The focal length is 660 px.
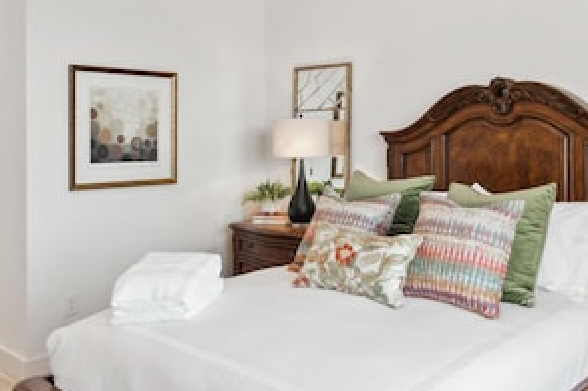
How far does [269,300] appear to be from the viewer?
2583 mm

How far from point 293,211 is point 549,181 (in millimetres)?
1615

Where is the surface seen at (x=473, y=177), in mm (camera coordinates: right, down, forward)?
(968, -96, 3467)

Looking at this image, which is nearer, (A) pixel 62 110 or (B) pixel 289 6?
(A) pixel 62 110

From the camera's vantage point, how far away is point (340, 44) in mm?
4290

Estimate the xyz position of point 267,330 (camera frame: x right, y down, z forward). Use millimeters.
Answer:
(-78, 429, 2188)

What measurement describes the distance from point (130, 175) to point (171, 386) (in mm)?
2448

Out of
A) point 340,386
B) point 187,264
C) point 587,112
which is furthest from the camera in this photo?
point 587,112

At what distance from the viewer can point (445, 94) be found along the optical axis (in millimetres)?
3680

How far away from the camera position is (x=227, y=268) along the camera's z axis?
4792mm

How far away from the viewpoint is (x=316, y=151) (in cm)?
406

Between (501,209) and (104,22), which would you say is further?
(104,22)

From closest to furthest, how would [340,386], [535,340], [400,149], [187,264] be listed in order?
[340,386], [535,340], [187,264], [400,149]

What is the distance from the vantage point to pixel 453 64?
3658 millimetres

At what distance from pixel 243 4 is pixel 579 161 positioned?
2681mm

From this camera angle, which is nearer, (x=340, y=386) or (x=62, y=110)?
(x=340, y=386)

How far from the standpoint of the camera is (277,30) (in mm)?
4751

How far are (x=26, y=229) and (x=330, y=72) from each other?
2026mm

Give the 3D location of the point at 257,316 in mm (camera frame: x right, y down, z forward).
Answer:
(-118, 414, 2358)

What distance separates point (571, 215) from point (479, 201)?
15.8 inches

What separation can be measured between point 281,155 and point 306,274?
149 cm

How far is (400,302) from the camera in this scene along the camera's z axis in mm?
2515

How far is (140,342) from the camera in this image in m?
2.16
